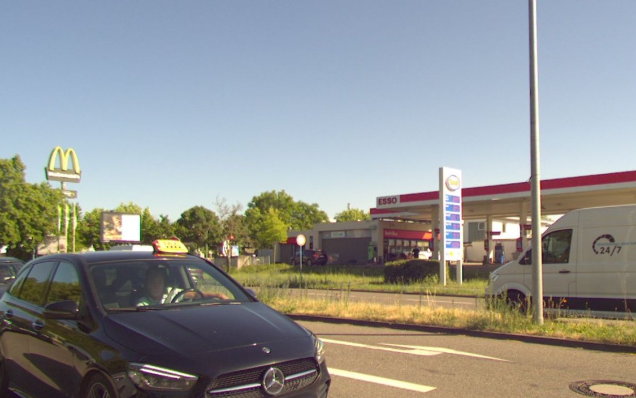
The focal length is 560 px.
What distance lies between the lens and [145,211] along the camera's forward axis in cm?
7401

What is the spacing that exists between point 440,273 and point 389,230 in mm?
25172

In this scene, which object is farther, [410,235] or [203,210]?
[203,210]

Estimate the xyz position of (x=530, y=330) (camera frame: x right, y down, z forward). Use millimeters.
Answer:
(3520, 2113, 8908)

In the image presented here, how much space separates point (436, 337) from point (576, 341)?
2340mm

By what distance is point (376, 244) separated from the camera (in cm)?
5412

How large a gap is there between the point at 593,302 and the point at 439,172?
20583 millimetres

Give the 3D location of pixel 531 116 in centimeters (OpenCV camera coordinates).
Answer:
(370, -139, 955)

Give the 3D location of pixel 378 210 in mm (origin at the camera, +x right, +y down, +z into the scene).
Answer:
(4944, 901, 45627)

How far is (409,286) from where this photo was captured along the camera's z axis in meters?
31.6

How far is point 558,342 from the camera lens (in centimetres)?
831

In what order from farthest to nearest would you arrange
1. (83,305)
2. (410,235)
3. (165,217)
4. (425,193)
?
(165,217) > (410,235) > (425,193) > (83,305)

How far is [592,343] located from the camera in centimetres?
793

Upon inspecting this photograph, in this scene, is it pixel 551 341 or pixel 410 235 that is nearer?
pixel 551 341

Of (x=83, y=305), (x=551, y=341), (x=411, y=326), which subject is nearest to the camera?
(x=83, y=305)

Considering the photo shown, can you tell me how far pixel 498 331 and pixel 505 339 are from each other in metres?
0.36

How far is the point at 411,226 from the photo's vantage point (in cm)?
5772

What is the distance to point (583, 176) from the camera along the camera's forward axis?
1303 inches

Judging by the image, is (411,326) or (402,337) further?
(411,326)

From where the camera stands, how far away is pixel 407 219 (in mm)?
56511

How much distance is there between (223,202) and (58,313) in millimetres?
43527

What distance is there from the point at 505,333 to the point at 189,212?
2730 inches

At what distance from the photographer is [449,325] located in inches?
394
